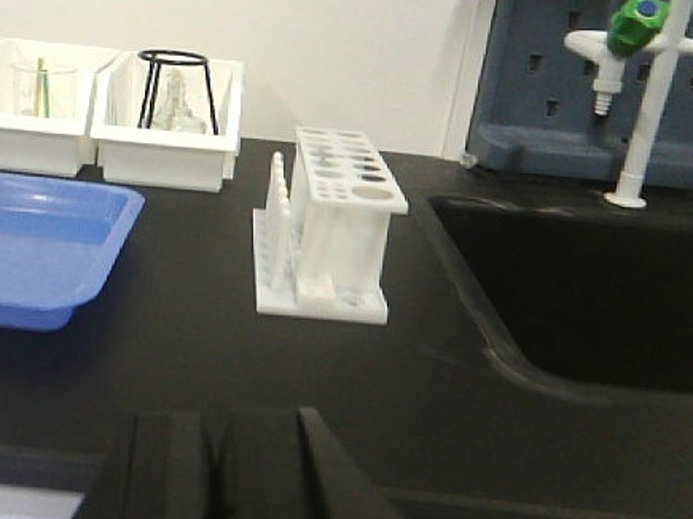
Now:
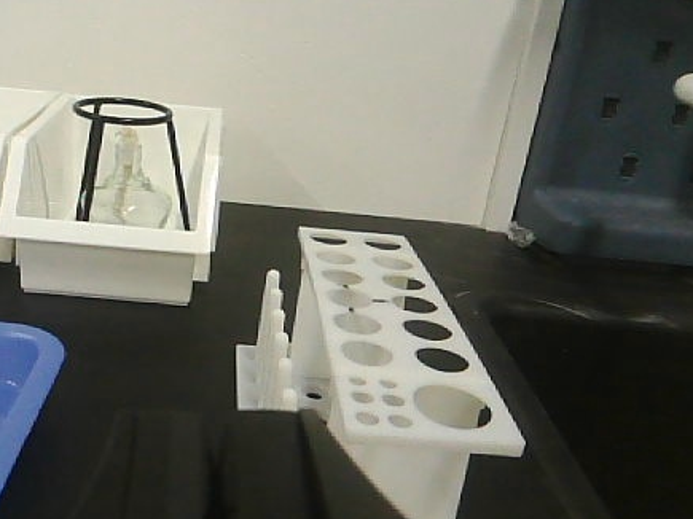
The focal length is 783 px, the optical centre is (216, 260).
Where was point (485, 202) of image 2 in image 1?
[443, 139]
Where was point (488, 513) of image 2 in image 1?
[405, 286]
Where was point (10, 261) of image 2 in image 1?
[93, 164]
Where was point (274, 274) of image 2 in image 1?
[278, 156]
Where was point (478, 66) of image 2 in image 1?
[437, 32]
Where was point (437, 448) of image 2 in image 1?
[360, 208]
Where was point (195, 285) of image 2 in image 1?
[223, 181]
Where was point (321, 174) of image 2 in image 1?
[318, 116]
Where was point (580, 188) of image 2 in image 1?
[514, 125]
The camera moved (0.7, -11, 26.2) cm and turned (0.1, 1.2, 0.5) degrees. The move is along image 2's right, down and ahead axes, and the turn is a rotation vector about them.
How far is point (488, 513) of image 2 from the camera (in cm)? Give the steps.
In image 1: (405, 286)
Lens distortion: small
Corrected for the turn = (405, 286) rotated by (-0.1, -1.2, -0.5) degrees = (388, 286)
Disparity in y = 286 − 513 = -227 px
Pixels from centre = 286 − 260 = 26 px
Depth = (focal length × move down − pixels from centre × move ahead) ÷ disparity = (783 × (-11) − 26 × 26.2) ÷ (-227) = (-8613 − 681.2) ÷ (-227) = -9294.2 ÷ (-227) = 40.9 cm
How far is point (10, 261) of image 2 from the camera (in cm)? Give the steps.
In image 1: (93, 164)
Lens distortion: small
Corrected for the turn = (93, 164) rotated by (-0.1, -1.2, -0.5) degrees = (75, 166)
Disparity in y = 166 − 261 = -95 px
Pixels from centre = 166 − 260 = -94 px
Depth = (focal length × move down − pixels from centre × move ahead) ÷ disparity = (783 × (-11) − (-94) × 26.2) ÷ (-95) = (-8613 − (-2462.8)) ÷ (-95) = -6150.2 ÷ (-95) = 64.7 cm
